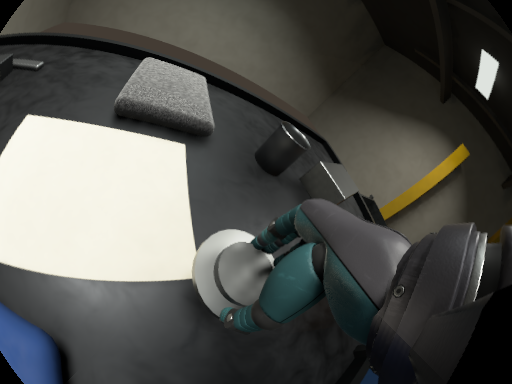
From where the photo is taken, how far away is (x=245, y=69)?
4.203 meters

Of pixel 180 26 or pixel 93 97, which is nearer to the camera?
pixel 93 97

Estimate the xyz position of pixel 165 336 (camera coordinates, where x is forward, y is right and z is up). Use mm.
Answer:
(136, -99, -158)

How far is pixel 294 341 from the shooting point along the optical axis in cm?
22.0

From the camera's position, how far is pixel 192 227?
24.3 centimetres

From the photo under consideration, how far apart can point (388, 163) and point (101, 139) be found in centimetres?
547.2

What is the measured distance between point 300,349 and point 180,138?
1.451 ft

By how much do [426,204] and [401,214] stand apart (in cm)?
75.7

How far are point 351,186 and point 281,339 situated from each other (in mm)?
535

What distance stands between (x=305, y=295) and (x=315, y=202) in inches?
2.40

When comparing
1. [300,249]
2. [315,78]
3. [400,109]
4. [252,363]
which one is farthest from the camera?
[315,78]

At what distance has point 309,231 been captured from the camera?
9.7 centimetres

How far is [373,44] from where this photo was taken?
3.779 meters

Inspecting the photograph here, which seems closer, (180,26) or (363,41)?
(180,26)

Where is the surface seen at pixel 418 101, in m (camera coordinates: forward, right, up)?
(3.203, 4.604, 2.564)

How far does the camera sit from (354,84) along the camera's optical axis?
15.897 feet

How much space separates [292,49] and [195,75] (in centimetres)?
514.7

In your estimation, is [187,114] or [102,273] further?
[187,114]

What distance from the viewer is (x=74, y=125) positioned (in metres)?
0.175

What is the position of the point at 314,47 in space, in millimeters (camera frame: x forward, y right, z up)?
(3904, 1698, 4194)

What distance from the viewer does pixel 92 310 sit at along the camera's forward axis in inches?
4.00

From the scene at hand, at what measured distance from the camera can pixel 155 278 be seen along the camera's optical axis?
0.554 feet

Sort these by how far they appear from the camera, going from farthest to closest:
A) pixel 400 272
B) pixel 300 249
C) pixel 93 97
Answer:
pixel 93 97
pixel 300 249
pixel 400 272
